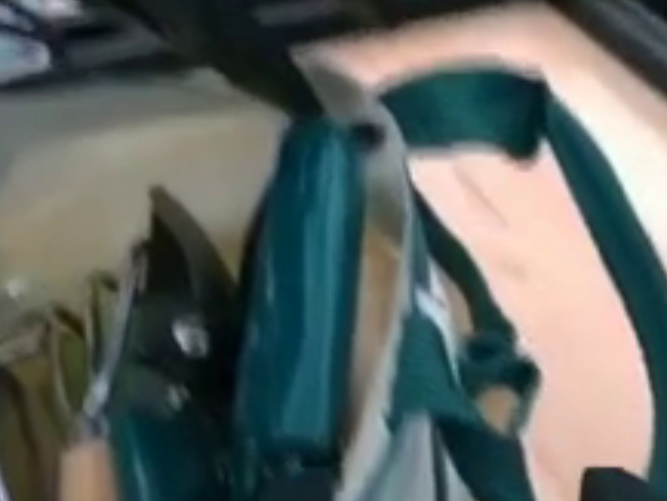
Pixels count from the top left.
Query: Estimate depth: the spot at pixel (179, 228). Report lengths in mm. Number only.
Result: 230
Query: How far away does the spot at pixel (355, 235) sit from the point where this was shot? Report lengths in mm. Number only.
Result: 191
Query: depth from camera for the spot at pixel (10, 262)
Report lengths in mm. Number only.
Result: 228
